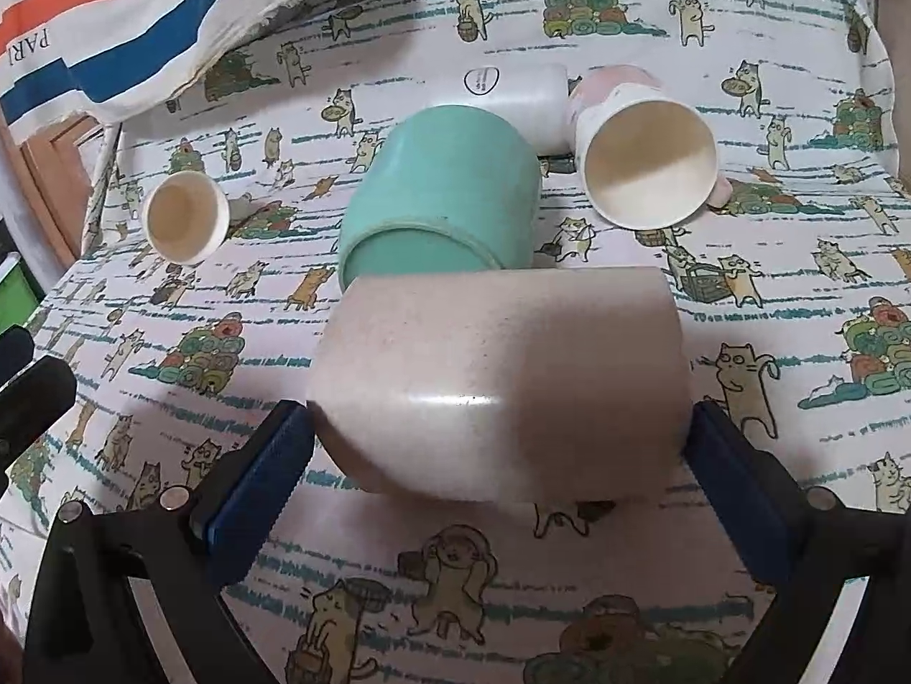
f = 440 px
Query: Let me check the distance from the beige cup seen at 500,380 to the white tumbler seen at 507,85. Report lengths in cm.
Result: That's roughly 26.1 cm.
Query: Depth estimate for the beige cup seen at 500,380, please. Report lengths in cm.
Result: Looks like 10.5 cm.
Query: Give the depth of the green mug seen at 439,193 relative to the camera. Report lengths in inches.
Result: Around 6.4 in.
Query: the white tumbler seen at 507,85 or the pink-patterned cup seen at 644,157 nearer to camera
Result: The nearer one is the pink-patterned cup.
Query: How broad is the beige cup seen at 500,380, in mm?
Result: I'd estimate 69 mm.
